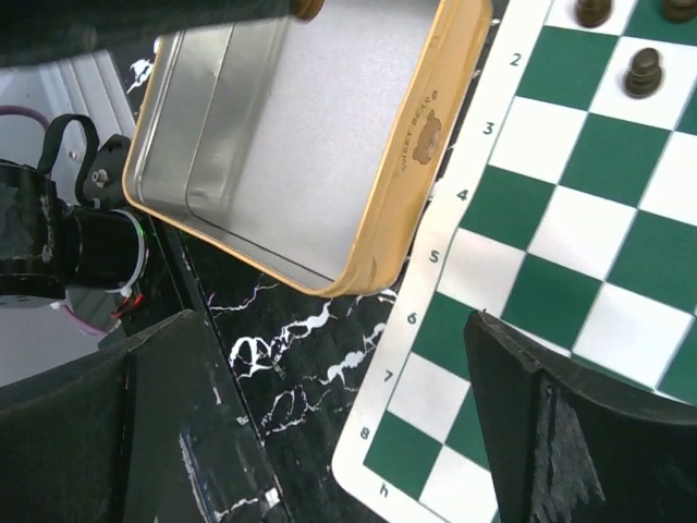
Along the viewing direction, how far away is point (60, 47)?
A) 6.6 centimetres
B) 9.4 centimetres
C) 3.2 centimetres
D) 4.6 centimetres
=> B
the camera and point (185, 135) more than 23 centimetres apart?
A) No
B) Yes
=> B
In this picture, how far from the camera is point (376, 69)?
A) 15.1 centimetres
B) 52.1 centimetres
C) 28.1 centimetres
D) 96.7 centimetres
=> C
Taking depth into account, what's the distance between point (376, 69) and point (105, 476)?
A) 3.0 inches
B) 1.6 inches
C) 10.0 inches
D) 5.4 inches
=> C
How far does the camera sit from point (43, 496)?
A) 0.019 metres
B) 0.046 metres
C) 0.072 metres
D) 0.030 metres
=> C
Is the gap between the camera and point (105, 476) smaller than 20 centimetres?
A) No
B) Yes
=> B
